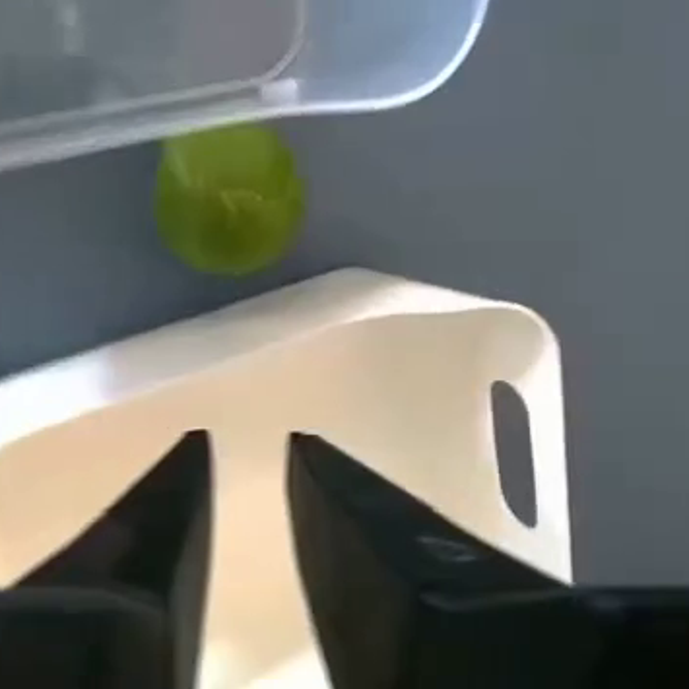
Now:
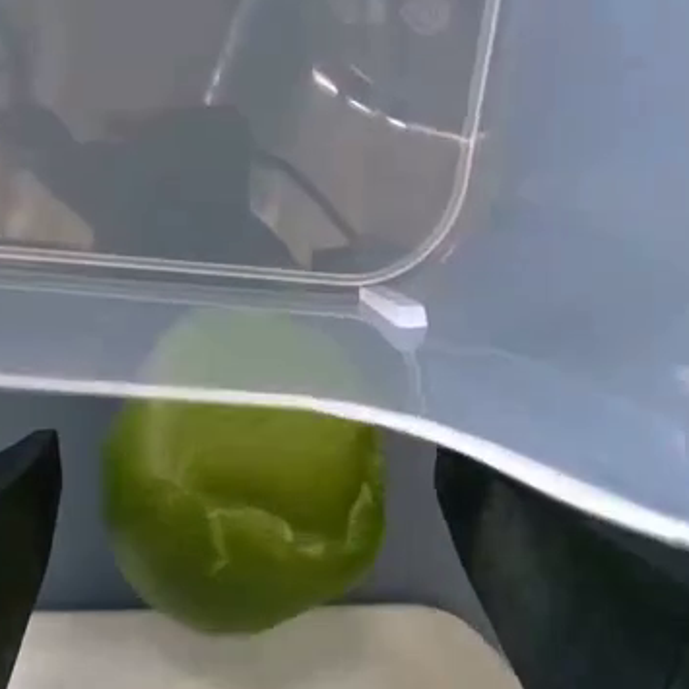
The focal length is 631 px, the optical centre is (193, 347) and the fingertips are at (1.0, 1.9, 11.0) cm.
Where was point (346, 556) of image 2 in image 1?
[288, 201]
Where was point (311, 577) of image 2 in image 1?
[278, 221]
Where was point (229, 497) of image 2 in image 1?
[228, 185]
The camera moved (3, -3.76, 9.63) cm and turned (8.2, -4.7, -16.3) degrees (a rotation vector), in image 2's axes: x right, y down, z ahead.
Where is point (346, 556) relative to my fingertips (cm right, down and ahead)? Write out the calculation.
Same point in image 1: (288, 201)
Lens distortion: small
Without the rotation = (288, 201) rotated by (-8.2, 4.7, 16.3) degrees = (363, 330)
Disparity in y = 330 - 556 = -226 px
Pixels from centre = 330 - 347 = -17 px
Depth = (focal length · move down - pixels from centre · move ahead) / disparity = (631 · (-3.76) - (-17) · 9.63) / (-226) = (-2372.56 - (-163.71)) / (-226) = -2208.85 / (-226) = 9.8 cm
Right of the camera = (x - centre x) · depth / focal length = (346 - 193) · 9.8 / 631 = 2.4 cm
Down from the camera = (y - centre y) · depth / focal length = (556 - 347) · 9.8 / 631 = 3.2 cm
From the fingertips = (right, down, depth) - fingertips = (2.4, 3.2, 9.8) - (1.0, 1.9, 11.0) = (1.4, 1.3, -1.2) cm
Between the fingers? yes
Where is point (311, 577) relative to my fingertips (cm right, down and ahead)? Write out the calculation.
Same point in image 1: (278, 221)
Lens distortion: small
Without the rotation = (278, 221) rotated by (-8.2, 4.7, 16.3) degrees = (349, 347)
Disparity in y = 347 - 577 = -230 px
Pixels from centre = 347 - 347 = 0 px
Depth = (focal length · move down - pixels from centre · move ahead) / disparity = (631 · (-3.76) - 0 · 9.63) / (-230) = (-2372.56 - 0) / (-230) = -2372.56 / (-230) = 10.3 cm
Right of the camera = (x - centre x) · depth / focal length = (311 - 193) · 10.3 / 631 = 1.9 cm
Down from the camera = (y - centre y) · depth / focal length = (577 - 347) · 10.3 / 631 = 3.8 cm
From the fingertips = (right, down, depth) - fingertips = (1.9, 3.8, 10.3) - (1.0, 1.9, 11.0) = (0.9, 1.9, -0.7) cm
Between the fingers? maybe
